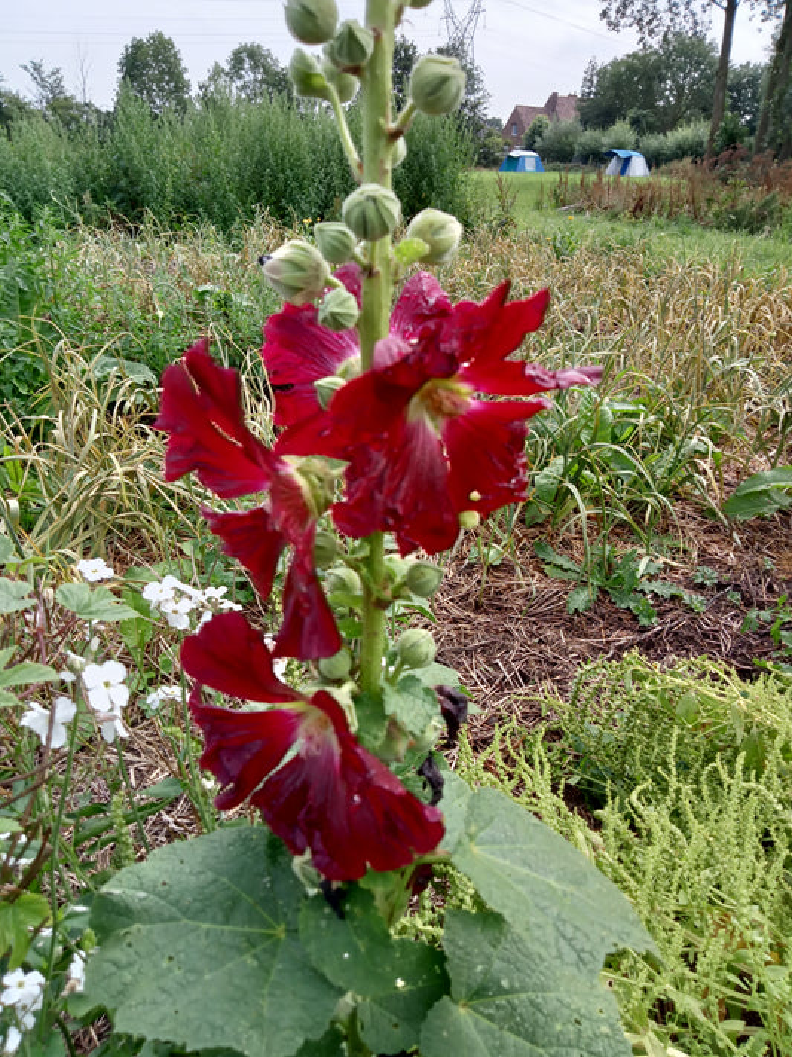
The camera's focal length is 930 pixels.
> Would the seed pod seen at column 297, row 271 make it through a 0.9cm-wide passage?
no
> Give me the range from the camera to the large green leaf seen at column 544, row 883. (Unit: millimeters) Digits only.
398
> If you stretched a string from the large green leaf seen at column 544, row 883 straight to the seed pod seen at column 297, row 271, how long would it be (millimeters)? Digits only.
272
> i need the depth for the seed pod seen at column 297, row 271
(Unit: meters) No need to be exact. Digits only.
0.35
